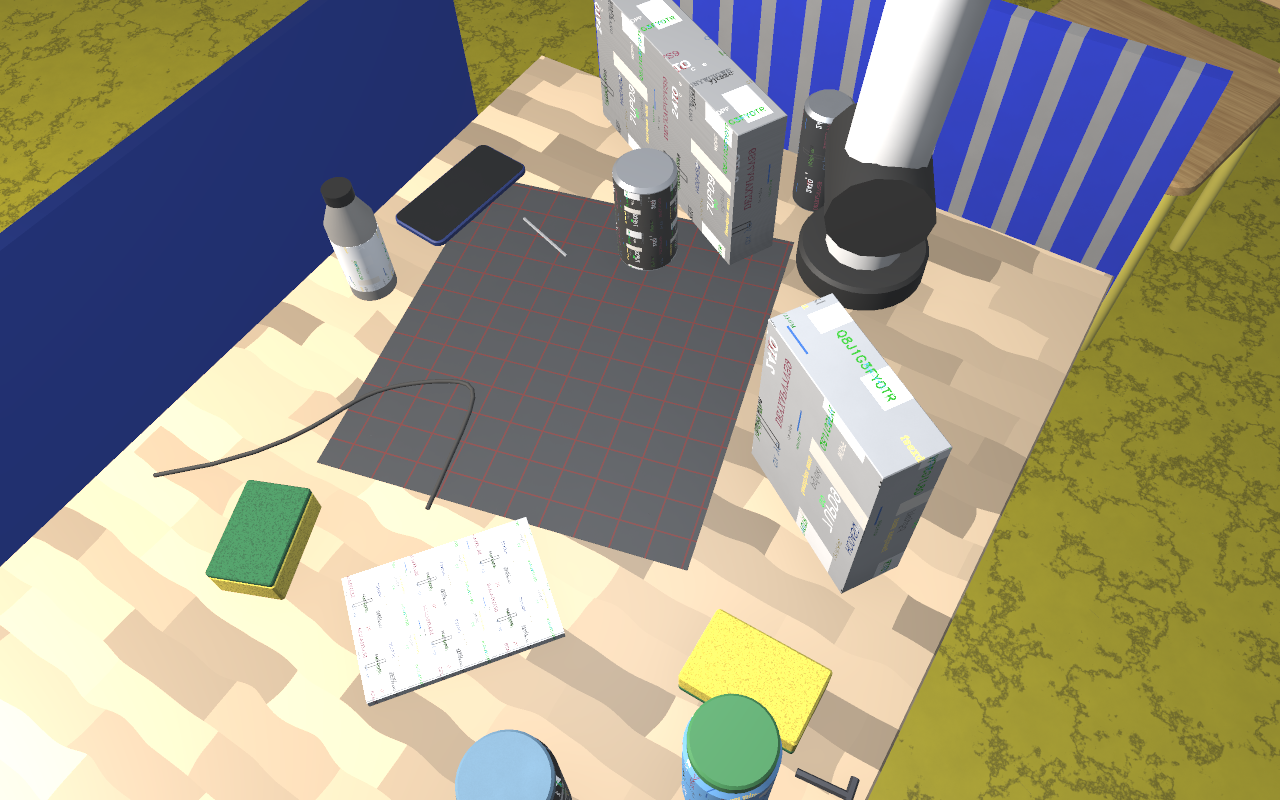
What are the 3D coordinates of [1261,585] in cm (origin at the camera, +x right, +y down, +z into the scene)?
(108.4, 32.4, 167.4)

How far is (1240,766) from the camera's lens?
1.510 metres

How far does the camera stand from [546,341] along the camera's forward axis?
39.41 inches

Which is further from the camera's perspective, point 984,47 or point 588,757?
point 984,47

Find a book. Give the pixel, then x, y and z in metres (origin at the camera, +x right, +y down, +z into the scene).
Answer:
(449, 610), at (-0.165, 0.182, 0.829)

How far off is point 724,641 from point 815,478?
0.153 metres

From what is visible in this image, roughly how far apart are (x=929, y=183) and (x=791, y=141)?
0.467 meters

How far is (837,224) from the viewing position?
0.923 metres

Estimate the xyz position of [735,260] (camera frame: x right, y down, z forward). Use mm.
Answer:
(104, -153, 1049)

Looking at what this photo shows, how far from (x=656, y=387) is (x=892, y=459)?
336 mm

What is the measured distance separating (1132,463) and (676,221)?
4.062ft

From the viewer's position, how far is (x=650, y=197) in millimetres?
955

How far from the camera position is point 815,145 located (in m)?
1.011

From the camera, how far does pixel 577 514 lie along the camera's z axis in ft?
2.912

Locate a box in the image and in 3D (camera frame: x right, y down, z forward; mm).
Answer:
(694, 119), at (55, -283, 969)

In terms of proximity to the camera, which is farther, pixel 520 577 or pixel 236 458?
pixel 236 458

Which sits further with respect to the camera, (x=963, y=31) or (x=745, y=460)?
(x=745, y=460)

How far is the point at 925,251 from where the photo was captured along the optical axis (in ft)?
3.305

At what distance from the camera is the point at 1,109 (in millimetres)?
2506
